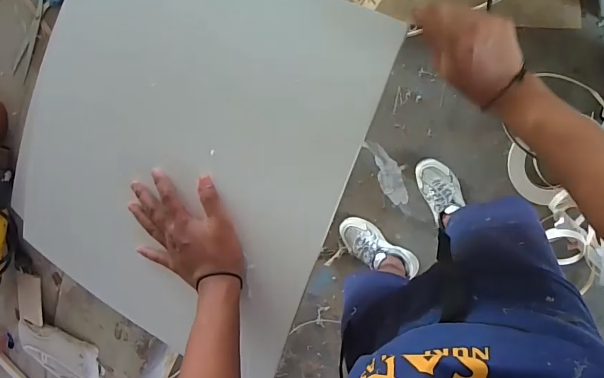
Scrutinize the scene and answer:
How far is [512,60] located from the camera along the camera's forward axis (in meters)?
0.358

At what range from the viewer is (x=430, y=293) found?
0.488m

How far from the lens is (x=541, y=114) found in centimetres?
33.9

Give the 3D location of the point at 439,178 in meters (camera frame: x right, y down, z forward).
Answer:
(0.387, -0.029, 1.193)

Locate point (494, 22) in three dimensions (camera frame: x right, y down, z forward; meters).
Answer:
(0.171, -0.153, 0.350)

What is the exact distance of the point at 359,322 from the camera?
650 millimetres

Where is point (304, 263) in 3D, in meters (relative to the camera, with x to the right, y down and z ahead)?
(0.001, 0.080, 0.471)

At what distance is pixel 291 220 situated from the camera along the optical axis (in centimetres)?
46.3

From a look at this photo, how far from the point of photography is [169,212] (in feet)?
1.572

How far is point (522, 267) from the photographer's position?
19.11 inches

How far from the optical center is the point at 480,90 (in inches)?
14.40

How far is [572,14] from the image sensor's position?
3.398ft
